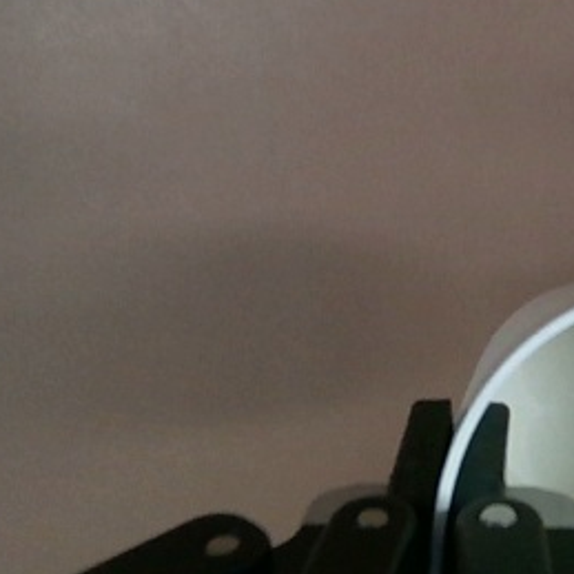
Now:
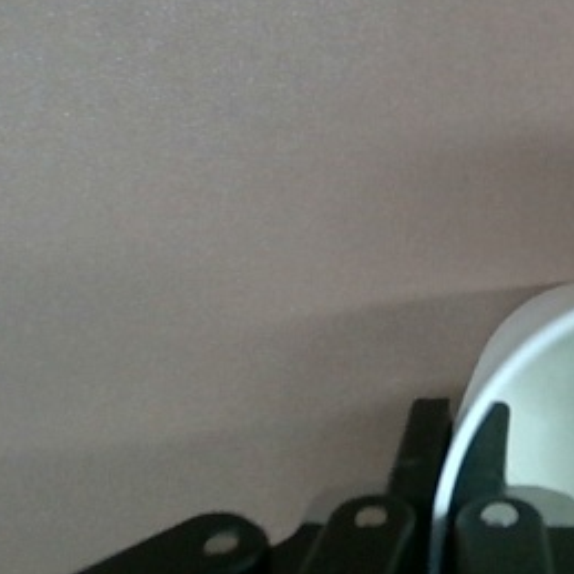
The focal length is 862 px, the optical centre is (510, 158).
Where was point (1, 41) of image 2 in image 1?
[28, 244]
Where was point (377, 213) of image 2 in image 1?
[251, 359]
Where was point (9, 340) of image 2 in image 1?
[28, 416]
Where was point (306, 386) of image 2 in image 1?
[204, 455]
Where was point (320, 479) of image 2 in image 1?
[210, 509]
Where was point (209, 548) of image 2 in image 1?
on the gripper
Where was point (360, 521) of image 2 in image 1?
on the gripper
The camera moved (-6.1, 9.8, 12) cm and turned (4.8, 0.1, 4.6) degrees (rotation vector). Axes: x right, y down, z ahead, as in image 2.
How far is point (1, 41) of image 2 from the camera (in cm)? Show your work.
In image 1: (28, 244)
Lens distortion: too large to triangulate
Depth by eye ≈ 19.0 cm
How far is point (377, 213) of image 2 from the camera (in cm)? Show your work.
In image 1: (251, 359)
Lens distortion: small
Without the rotation = (251, 359) rotated by (-4.8, -0.1, -4.6) degrees = (263, 458)
Shift in y = 458 − 213 = 245 px
Pixels from centre = 458 − 158 = 300 px
Depth = (focal length × move down − pixels from centre × move ahead) ÷ shift = (862 × 9.8 − 300 × 12) ÷ 245 = (8447.6 − 3600) ÷ 245 = 4847.6 ÷ 245 = 19.8 cm
